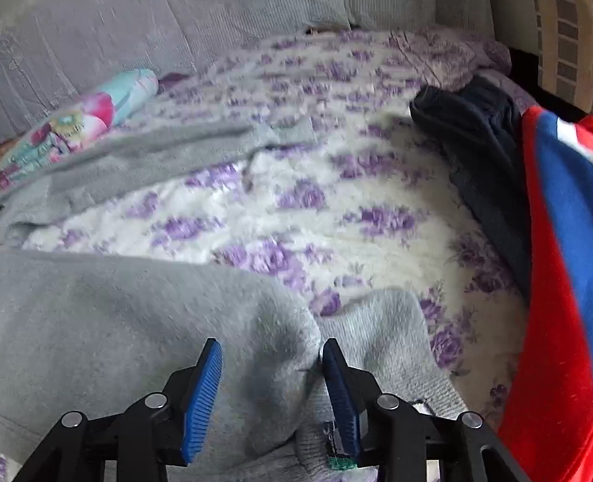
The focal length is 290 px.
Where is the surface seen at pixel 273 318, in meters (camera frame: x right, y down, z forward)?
(-0.011, 0.036, 0.135)

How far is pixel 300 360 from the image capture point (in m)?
0.114

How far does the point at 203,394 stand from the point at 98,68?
3.555 ft

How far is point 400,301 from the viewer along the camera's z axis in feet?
0.464

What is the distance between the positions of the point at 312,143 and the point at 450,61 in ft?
1.644

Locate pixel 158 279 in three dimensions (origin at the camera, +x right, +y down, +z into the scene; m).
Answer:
(-0.081, 0.022, 0.157)

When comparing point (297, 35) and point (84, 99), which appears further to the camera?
point (297, 35)

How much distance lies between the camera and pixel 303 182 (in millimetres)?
262

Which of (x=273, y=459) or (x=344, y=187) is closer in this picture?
(x=273, y=459)

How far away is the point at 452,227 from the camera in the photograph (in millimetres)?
194

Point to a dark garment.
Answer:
[475,150]

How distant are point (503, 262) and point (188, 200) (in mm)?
266

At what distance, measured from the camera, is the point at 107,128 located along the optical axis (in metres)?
0.568

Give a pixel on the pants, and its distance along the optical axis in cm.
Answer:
(81, 320), 14.9 cm

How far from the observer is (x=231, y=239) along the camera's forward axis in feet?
0.687

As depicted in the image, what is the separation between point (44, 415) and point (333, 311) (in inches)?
7.29

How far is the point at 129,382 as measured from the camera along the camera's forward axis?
121 millimetres

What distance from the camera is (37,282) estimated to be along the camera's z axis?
17.8cm

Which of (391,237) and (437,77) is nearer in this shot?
(391,237)

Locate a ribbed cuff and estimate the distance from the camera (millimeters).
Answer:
(434, 391), 104 millimeters
